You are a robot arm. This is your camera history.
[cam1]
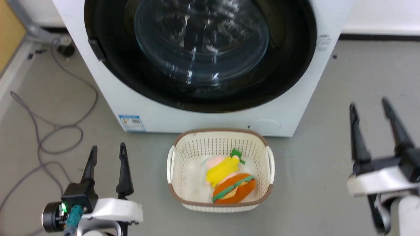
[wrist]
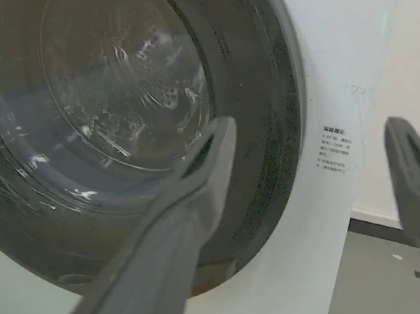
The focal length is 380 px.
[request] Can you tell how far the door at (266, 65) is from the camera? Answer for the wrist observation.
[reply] Close to 31.1 cm.
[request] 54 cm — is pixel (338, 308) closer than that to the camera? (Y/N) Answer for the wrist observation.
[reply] N
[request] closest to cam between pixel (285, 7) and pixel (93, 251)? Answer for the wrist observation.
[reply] Pixel (285, 7) is closer.
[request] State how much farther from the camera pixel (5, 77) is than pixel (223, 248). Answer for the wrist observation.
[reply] Something like 10.9 cm.
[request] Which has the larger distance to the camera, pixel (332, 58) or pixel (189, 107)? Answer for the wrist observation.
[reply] Pixel (189, 107) sits farther back.
